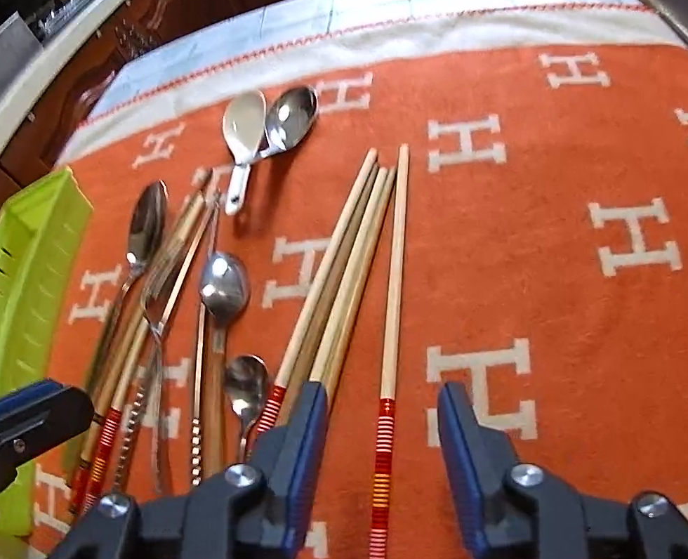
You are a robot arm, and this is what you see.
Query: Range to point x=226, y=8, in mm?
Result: About 989 millimetres.
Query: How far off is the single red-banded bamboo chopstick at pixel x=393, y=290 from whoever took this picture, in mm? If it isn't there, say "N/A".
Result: About 204 millimetres.
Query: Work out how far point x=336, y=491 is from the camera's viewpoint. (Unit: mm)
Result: About 168 millimetres.
